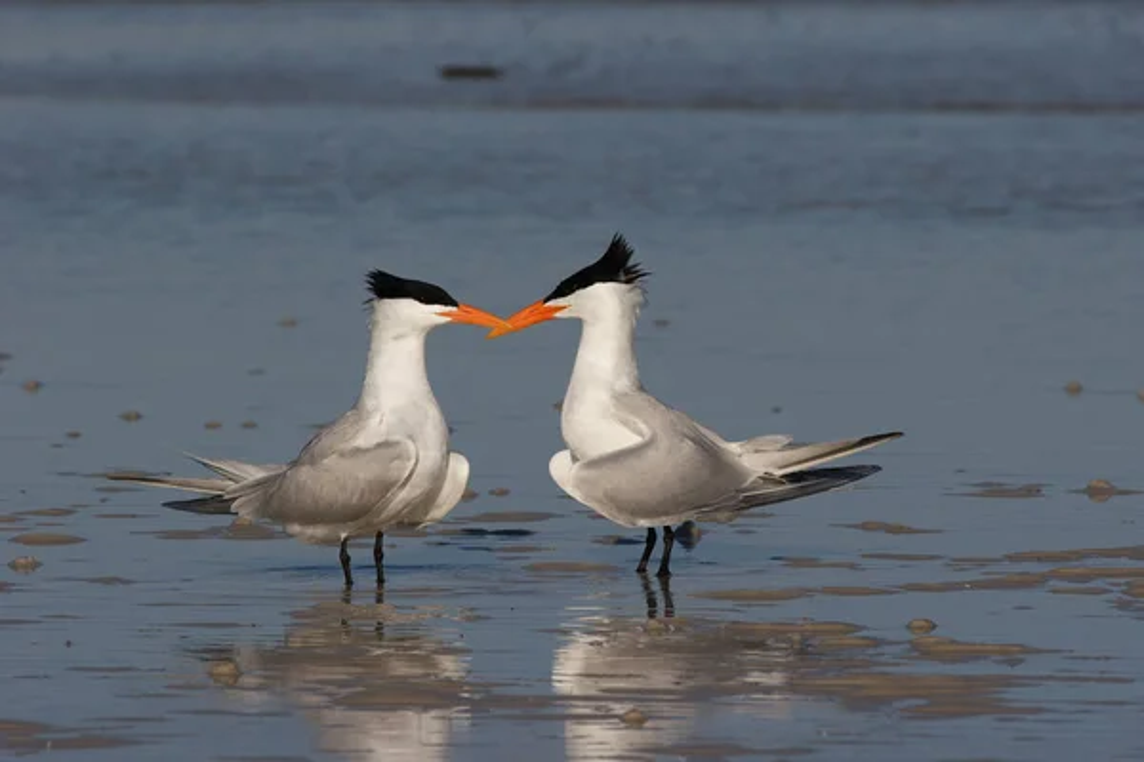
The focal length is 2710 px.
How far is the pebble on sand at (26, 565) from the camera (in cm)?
1106.2
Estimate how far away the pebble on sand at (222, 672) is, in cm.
904.7
